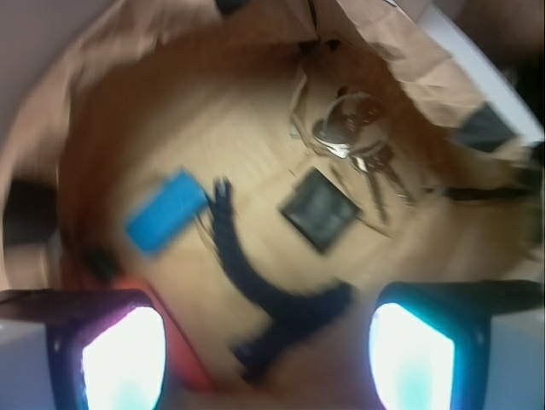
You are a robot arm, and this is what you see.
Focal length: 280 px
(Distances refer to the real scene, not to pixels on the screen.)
The distance separating the spot at x=511, y=111 and the spot at x=482, y=76 is roughly 2.0 inches.
Measured from the camera, the spot at x=512, y=117 is 11.4 inches away.
The image puts the spot at x=482, y=76 at a depth of 11.7 inches.
In this image, the depth of the spot at x=511, y=111 is roughly 11.5 inches.
